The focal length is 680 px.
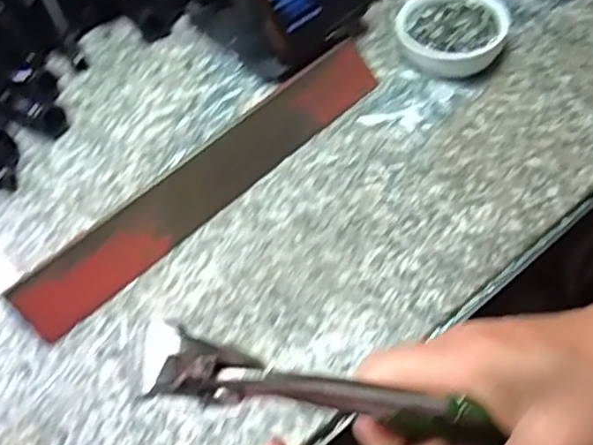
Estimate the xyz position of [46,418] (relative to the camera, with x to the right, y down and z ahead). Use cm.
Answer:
(-12.2, 9.8, 35.8)

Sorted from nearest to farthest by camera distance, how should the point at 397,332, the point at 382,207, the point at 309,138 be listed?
the point at 397,332 < the point at 382,207 < the point at 309,138

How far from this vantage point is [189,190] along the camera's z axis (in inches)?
16.43

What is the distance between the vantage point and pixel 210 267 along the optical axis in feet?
1.31

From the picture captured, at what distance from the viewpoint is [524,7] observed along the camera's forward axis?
49.3cm

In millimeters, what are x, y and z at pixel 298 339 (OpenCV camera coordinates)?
(2, 62, 362)

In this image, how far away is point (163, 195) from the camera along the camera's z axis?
41.2 centimetres

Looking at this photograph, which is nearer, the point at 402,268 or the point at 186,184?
the point at 402,268

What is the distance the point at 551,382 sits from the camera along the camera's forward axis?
0.23 m

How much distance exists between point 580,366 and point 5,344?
300mm

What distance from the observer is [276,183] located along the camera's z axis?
1.408ft

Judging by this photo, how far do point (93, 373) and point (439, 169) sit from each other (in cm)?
22.7

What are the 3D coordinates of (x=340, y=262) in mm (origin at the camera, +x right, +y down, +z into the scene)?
(25, 23, 387)

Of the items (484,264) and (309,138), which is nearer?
(484,264)

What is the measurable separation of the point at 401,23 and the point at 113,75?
207 mm

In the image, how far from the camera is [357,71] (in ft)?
1.52

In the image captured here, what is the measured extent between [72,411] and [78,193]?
145 mm

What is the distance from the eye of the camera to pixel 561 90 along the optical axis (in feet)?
1.45

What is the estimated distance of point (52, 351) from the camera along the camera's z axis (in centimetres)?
38.2

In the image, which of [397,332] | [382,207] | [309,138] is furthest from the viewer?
[309,138]

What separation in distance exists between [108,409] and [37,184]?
0.558ft

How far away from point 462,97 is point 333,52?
0.09 meters

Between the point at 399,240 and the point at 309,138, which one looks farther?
the point at 309,138
